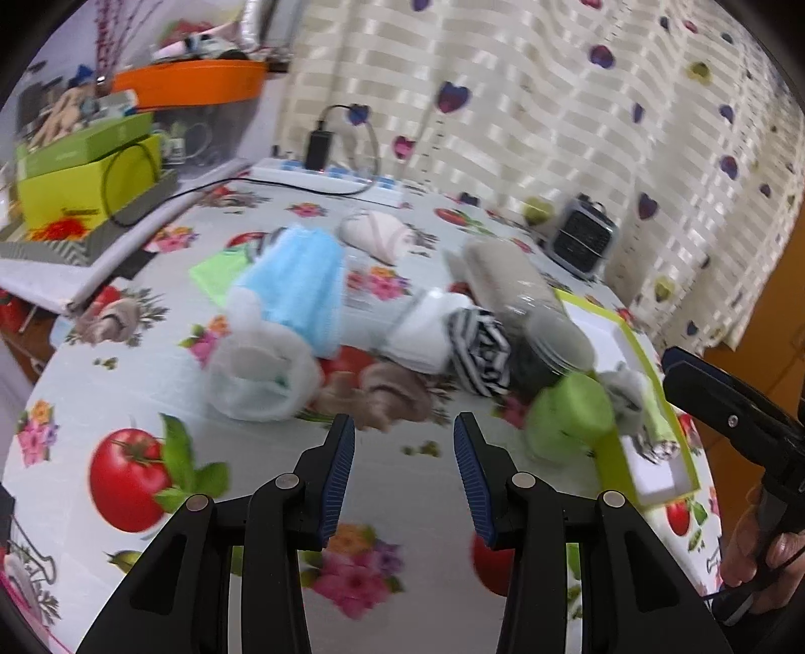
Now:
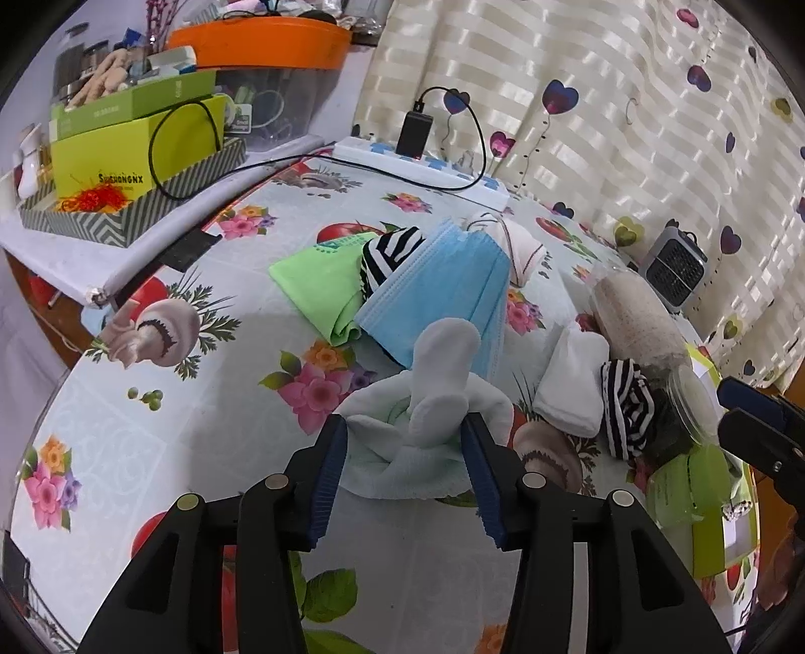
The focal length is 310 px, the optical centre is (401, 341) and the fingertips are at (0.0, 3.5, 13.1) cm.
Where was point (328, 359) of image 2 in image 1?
[223, 327]
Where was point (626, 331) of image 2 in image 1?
[489, 289]
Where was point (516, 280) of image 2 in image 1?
[387, 260]
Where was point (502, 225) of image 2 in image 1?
[370, 217]
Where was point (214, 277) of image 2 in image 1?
[151, 282]
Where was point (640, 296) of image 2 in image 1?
[503, 257]
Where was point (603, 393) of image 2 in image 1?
[449, 336]
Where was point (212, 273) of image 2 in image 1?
[150, 279]
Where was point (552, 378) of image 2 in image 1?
[400, 329]
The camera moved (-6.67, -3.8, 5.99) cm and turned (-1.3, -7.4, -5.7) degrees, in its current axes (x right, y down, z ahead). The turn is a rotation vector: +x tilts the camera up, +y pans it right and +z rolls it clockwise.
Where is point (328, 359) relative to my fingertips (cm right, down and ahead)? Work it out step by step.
In image 1: (223, 327)
Lens distortion: too large to triangulate
Depth by eye ≈ 16.7 cm
Right of the camera = (x - centre x) × depth / focal length = (328 - 401) × 16.7 / 310 = -3.9 cm
Down from the camera = (y - centre y) × depth / focal length = (359 - 341) × 16.7 / 310 = 1.0 cm
From the fingertips = (right, down, depth) - fingertips = (-3.9, 1.0, 16.7) - (0.0, 3.5, 13.1) = (-3.9, -2.5, 3.6) cm
Between the fingers? no
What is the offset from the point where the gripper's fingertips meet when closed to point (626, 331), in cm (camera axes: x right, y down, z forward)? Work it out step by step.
In image 1: (489, 289)
Lens distortion: too large to triangulate
Depth by eye ≈ 21.1 cm
Right of the camera ≈ 18.9 cm
Down from the camera ≈ -0.9 cm
From the fingertips = (right, down, depth) - fingertips = (18.9, -0.9, 21.1) - (0.0, 3.5, 13.1) = (18.9, -4.4, 8.0) cm
Between the fingers? no
